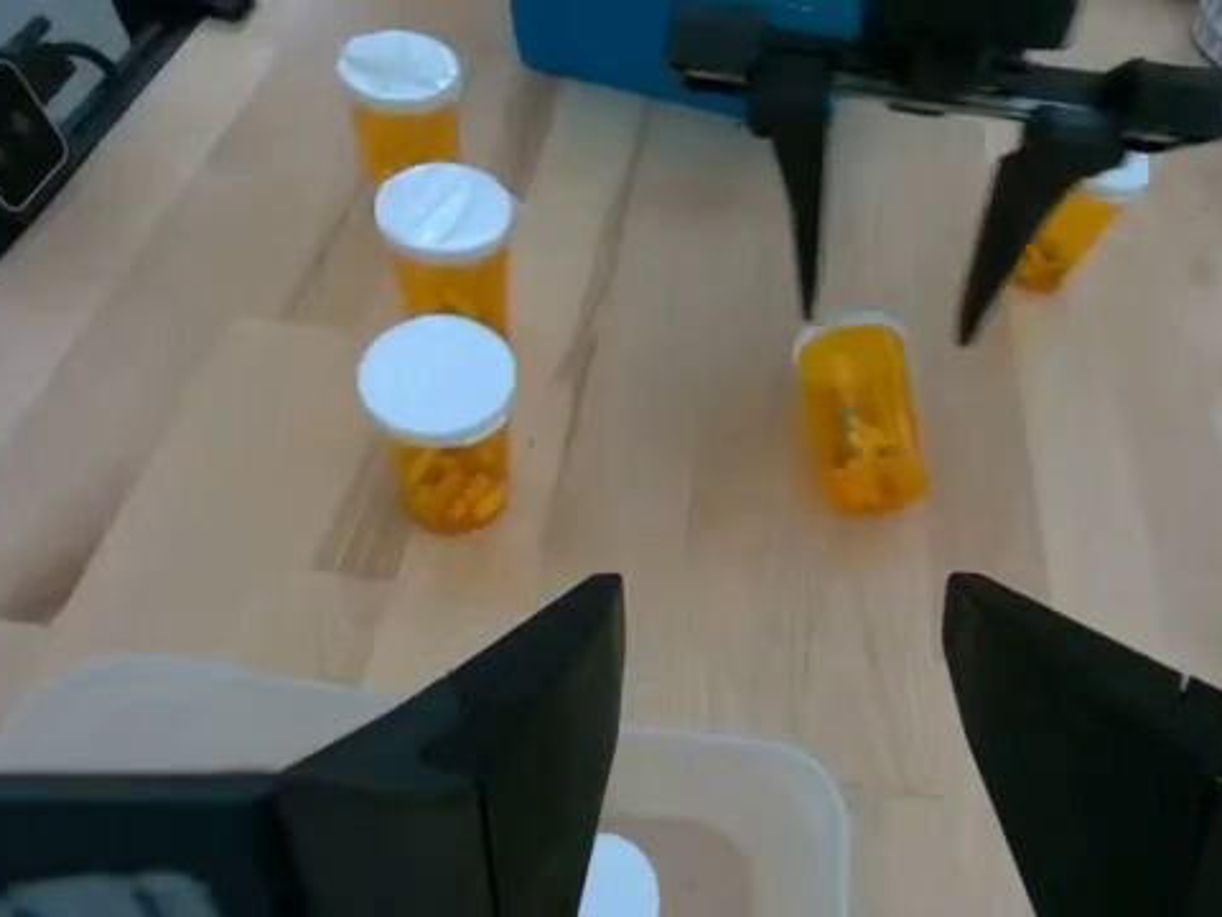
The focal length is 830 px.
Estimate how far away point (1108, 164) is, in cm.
26.2
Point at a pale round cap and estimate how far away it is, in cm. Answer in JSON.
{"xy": [398, 64], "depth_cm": 31.4}
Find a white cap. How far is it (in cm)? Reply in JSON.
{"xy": [436, 378], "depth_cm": 24.0}
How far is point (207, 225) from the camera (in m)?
0.34
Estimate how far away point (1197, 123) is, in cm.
25.3
